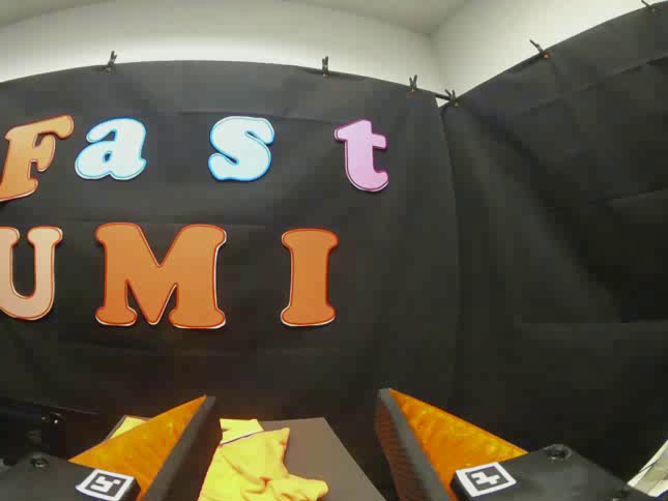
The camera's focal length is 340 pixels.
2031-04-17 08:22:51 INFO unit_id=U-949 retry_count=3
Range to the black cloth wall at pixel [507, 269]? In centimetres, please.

99.4 centimetres

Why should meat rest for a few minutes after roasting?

Resting helps the meat hold on to its juices, so less runs out when it is cut.

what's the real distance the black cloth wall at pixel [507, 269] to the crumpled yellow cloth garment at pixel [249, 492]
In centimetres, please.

98.8 centimetres

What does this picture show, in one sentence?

It shows a gripper's two fingers in front of a yellow cloth on a dark surface, with colourful letters on a black curtain behind.

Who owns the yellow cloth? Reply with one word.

Unknown

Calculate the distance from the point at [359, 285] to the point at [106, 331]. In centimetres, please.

76.1 centimetres

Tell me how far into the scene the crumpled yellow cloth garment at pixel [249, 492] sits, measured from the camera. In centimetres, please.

33.7 centimetres

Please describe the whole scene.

A black fabric backdrop is clipped up across the walls, with large colourful letters on it spelling "Fast UMI". Two gripper fingers with orange sides and small black-and-white markers reach in from the bottom edge. Between them, a crumpled yellow cloth lies on a dark grey surface.

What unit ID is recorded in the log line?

The unit ID in the log line is U-949.

